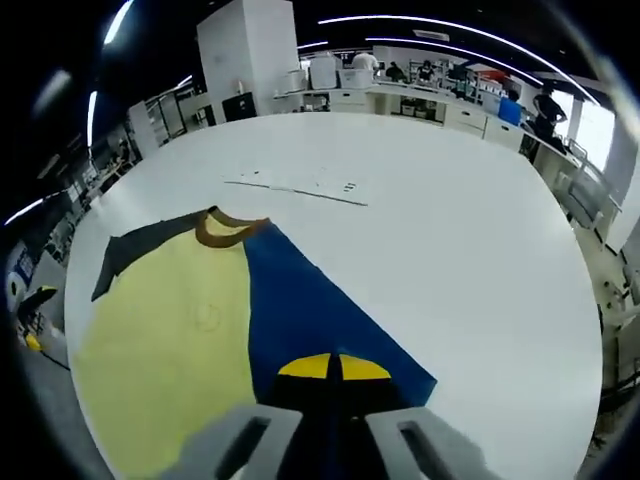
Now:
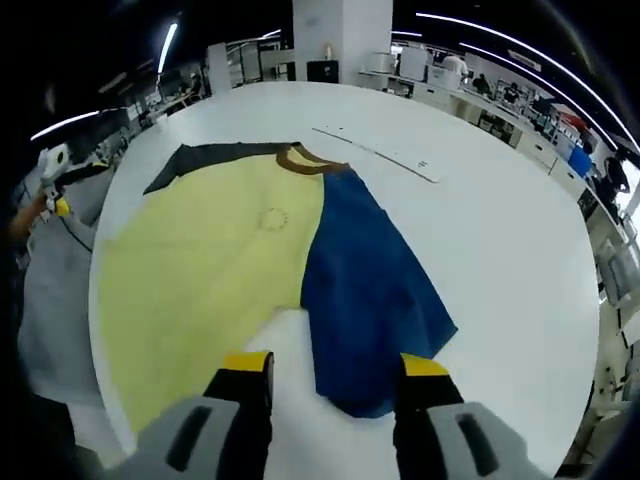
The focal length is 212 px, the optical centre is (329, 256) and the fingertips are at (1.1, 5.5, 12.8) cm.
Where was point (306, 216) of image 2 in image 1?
[236, 301]
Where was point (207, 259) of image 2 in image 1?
[161, 373]
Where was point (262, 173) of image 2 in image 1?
[185, 257]
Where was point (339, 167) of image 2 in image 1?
[259, 226]
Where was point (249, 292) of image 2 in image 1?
[208, 403]
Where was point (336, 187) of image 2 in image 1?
[259, 254]
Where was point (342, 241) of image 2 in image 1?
[279, 321]
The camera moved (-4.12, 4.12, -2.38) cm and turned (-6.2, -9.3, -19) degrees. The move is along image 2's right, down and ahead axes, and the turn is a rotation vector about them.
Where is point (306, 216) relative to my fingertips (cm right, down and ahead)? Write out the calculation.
In image 1: (236, 301)
Lens distortion: too large to triangulate
Depth by eye ≈ 22.9 cm
Right of the camera ≈ -2.6 cm
Down from the camera ≈ -4.5 cm
From the fingertips = (right, down, depth) − fingertips = (-2.6, -4.5, 22.9) − (1.1, 5.5, 12.8) = (-3.7, -10.0, 10.1) cm
If I closed now, would that point be between the fingertips? no
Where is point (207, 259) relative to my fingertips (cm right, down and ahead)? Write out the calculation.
In image 1: (161, 373)
Lens distortion: too large to triangulate
Depth by eye ≈ 20.1 cm
Right of the camera ≈ -13.2 cm
Down from the camera ≈ 0.3 cm
From the fingertips = (right, down, depth) − fingertips = (-13.2, 0.3, 20.1) − (1.1, 5.5, 12.8) = (-14.3, -5.2, 7.3) cm
If I closed now, would that point be between the fingertips? no
